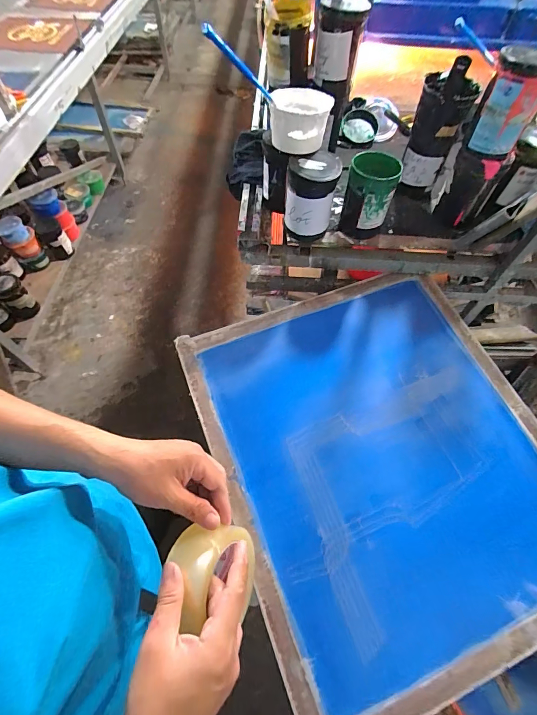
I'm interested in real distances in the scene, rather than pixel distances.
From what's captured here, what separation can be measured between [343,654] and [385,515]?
22.9 centimetres

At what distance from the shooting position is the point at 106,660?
312 mm

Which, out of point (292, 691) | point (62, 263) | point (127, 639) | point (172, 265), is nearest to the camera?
point (127, 639)

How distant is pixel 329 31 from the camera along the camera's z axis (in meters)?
0.775

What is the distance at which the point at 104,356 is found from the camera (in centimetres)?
162.8

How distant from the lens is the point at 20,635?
9.14 inches

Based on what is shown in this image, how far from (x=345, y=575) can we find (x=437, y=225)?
850 mm

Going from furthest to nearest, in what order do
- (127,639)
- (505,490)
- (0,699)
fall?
(505,490) > (127,639) > (0,699)

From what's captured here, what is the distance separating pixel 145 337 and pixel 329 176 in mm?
1267

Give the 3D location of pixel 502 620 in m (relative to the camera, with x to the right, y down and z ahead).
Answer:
(0.395, 0.443, 0.572)

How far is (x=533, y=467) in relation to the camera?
68.4cm

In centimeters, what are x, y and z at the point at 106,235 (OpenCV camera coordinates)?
(-103.5, -77.7, 216.5)

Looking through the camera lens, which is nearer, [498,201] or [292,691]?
[292,691]

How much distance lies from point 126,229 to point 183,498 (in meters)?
2.180

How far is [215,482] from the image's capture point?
1.198ft

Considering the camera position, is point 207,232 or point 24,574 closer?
point 24,574

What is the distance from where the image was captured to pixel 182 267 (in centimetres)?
200.5

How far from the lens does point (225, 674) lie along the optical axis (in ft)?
0.850

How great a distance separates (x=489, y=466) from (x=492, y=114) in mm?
691

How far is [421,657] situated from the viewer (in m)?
0.548

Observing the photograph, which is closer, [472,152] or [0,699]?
[0,699]

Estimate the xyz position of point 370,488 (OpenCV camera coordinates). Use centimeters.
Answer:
(19.9, 25.6, 66.2)

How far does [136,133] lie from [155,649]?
2.890 m
